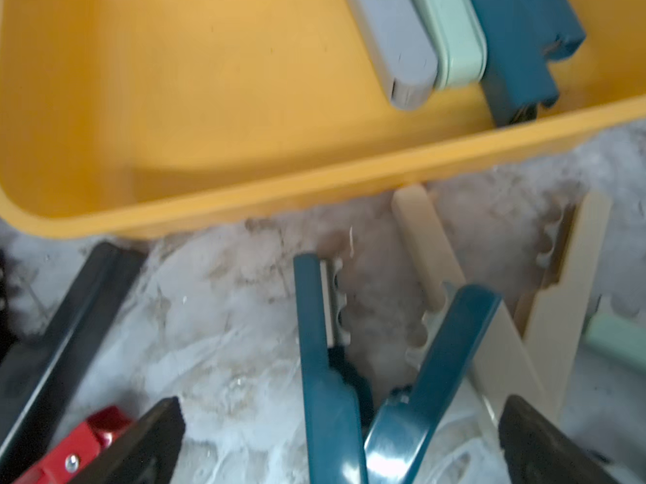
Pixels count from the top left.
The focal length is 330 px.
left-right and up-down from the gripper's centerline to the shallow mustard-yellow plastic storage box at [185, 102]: left: 0.116 metres, then up: 0.059 metres
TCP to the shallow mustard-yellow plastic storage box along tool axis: 0.186 metres
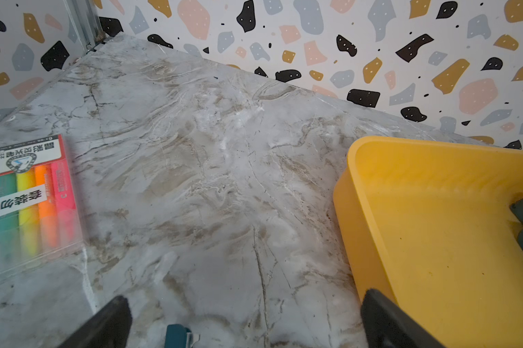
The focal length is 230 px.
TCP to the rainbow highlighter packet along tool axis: 0.099 metres
